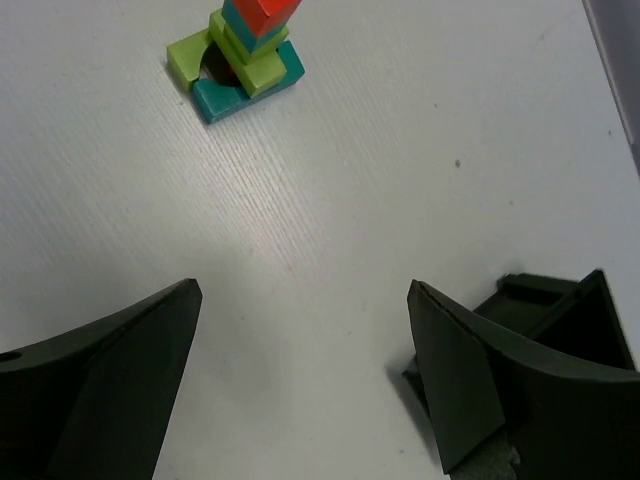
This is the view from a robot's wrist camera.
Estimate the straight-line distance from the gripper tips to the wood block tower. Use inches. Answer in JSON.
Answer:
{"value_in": 6.3}
